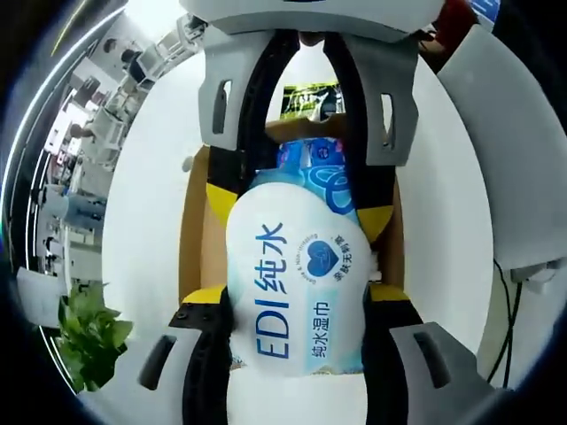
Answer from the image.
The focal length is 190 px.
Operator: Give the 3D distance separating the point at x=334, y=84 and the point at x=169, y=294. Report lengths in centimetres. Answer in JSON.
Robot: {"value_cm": 56.3}
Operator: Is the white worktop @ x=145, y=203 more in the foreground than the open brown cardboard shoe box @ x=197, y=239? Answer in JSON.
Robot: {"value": false}
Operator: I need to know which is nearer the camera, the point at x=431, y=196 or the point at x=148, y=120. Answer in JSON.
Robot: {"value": "point at x=431, y=196"}
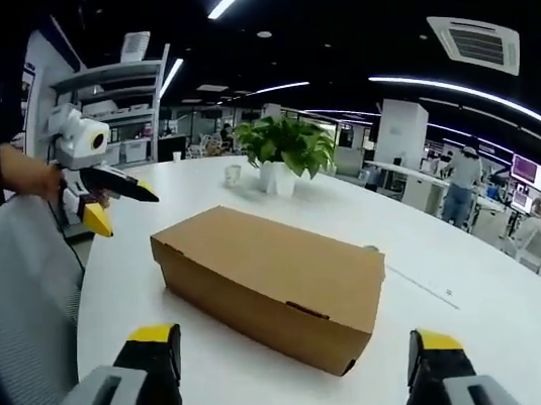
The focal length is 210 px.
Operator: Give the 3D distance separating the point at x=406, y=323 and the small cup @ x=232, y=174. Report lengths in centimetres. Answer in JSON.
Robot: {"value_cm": 78.7}
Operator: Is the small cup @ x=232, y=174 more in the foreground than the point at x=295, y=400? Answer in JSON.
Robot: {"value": false}
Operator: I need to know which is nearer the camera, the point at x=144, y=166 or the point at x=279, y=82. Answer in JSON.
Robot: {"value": "point at x=144, y=166"}
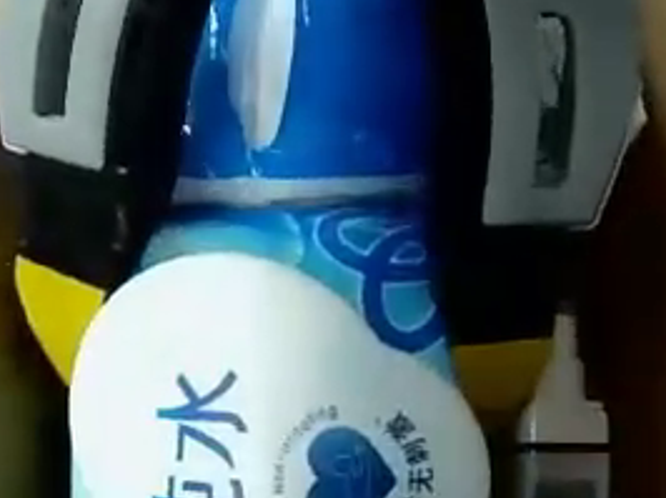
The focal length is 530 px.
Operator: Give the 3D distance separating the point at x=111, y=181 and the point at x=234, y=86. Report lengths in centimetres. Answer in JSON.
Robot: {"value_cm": 4.7}
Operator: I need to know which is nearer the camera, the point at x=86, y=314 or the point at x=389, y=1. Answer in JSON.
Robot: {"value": "point at x=86, y=314"}
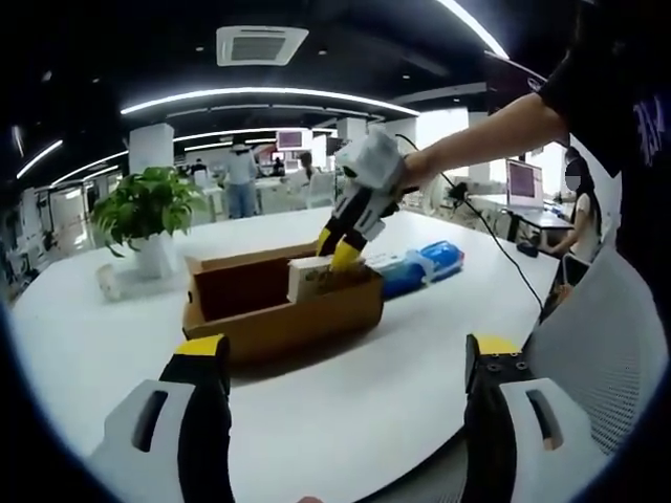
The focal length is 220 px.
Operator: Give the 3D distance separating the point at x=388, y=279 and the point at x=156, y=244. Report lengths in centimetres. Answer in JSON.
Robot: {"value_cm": 58.9}
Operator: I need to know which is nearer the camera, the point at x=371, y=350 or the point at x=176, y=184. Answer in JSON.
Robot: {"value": "point at x=371, y=350"}
